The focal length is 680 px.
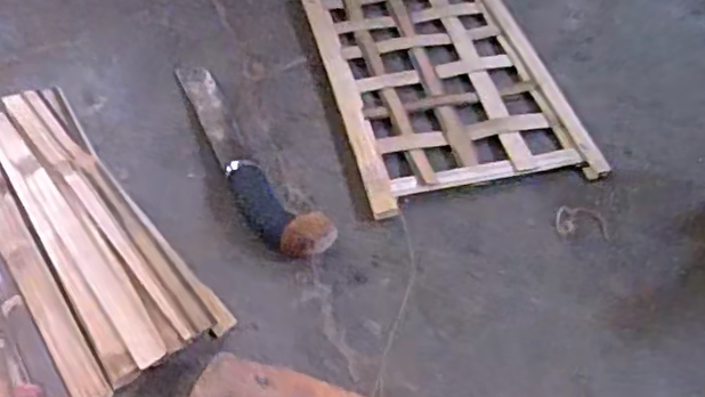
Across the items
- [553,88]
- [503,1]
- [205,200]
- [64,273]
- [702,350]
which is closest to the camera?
[702,350]

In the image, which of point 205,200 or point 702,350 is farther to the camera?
point 205,200

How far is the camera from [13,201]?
66.1 centimetres

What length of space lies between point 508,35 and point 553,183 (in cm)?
22.7

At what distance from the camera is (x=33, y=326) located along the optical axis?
57.1 cm

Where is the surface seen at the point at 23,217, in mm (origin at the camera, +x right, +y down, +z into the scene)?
(-316, 18, 645)

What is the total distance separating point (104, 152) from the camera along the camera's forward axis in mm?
723

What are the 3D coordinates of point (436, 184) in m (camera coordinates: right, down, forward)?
(0.080, -0.013, 0.659)

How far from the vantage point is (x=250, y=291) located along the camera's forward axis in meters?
0.597

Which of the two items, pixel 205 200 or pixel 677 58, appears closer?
pixel 205 200

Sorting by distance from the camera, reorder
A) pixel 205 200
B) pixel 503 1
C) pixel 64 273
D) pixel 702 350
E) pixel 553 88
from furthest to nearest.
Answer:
pixel 503 1 → pixel 553 88 → pixel 205 200 → pixel 64 273 → pixel 702 350

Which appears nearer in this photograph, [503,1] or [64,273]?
[64,273]

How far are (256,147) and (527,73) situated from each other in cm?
30.8

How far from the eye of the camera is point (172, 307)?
57.1 centimetres

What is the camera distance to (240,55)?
0.824 m

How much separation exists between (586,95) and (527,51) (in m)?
0.085

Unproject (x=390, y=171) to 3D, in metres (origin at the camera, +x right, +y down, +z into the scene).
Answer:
(0.037, -0.026, 0.676)

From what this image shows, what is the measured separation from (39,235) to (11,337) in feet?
0.342

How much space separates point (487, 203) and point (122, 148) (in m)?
0.387

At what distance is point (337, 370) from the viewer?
1.794 feet

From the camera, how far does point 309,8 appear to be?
860mm

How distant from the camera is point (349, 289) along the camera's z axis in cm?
59.8

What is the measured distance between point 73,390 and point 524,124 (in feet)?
1.615
